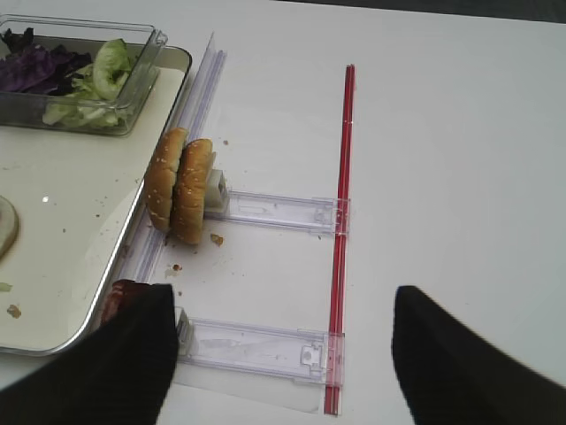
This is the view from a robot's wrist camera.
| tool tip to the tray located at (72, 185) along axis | 29.8 centimetres |
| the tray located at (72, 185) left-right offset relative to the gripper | left: 20.4 centimetres |
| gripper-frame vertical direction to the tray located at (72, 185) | down |
